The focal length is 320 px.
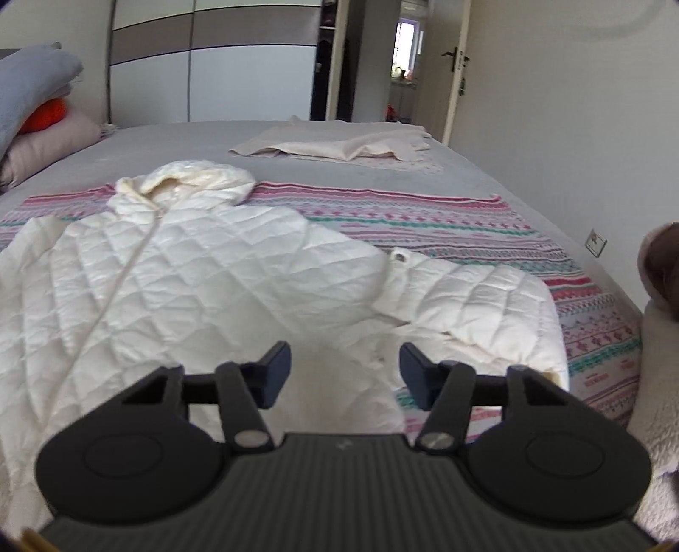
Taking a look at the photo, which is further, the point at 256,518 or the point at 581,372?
the point at 581,372

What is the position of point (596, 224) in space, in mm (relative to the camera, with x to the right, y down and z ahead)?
(979, -190, 913)

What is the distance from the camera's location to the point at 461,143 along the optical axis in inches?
70.05

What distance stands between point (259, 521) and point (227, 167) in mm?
549

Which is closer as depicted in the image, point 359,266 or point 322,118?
point 359,266

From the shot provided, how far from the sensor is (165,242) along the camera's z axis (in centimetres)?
33.6

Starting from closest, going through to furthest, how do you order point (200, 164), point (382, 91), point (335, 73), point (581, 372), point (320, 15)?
point (581, 372)
point (200, 164)
point (320, 15)
point (335, 73)
point (382, 91)

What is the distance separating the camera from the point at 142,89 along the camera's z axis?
5.307 ft

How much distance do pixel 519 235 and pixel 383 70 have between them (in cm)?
357.3

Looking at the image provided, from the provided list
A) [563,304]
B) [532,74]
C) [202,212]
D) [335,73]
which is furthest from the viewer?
[335,73]

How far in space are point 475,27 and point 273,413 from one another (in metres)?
2.171

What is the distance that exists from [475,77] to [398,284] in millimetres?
1893

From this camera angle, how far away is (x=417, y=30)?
3.196 meters

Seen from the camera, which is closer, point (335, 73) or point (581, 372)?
point (581, 372)

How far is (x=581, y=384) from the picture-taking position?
8.62 inches

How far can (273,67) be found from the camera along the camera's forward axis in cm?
167.0

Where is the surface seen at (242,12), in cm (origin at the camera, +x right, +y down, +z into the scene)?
(-64.3, -167.3, 141.5)

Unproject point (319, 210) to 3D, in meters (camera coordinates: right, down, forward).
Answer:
(-0.037, -0.097, 0.475)

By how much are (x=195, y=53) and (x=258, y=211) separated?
1.984 metres

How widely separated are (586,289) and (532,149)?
1196mm

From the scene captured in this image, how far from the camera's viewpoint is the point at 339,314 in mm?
252

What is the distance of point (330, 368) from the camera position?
204 mm

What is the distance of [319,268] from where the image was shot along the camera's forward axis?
0.310m
